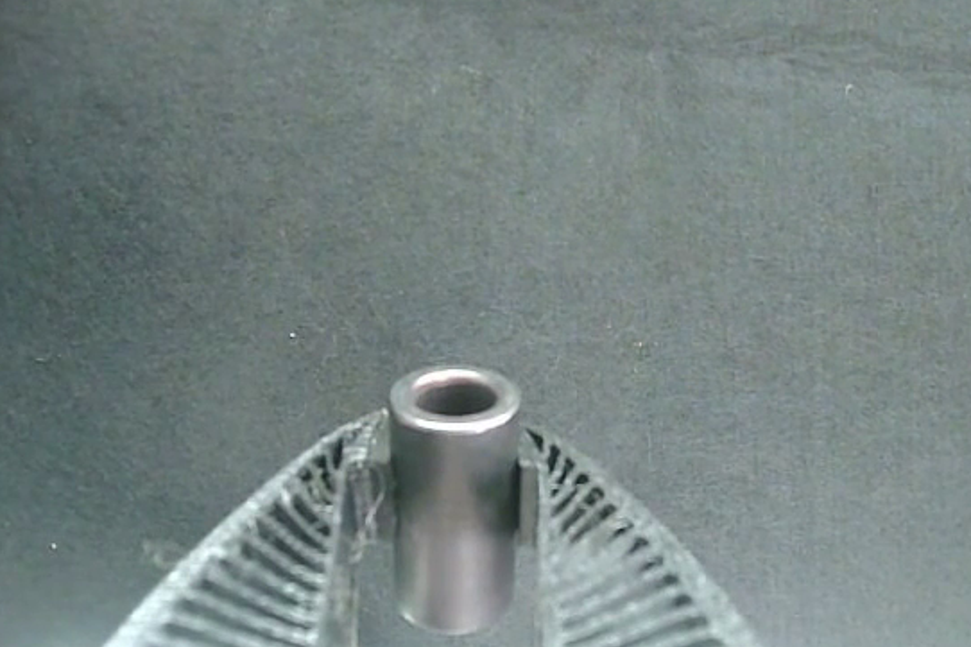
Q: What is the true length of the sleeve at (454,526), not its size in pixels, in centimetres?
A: 4.3 centimetres
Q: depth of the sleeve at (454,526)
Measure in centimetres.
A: 12.2 centimetres
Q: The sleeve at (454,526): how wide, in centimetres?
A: 2.0 centimetres
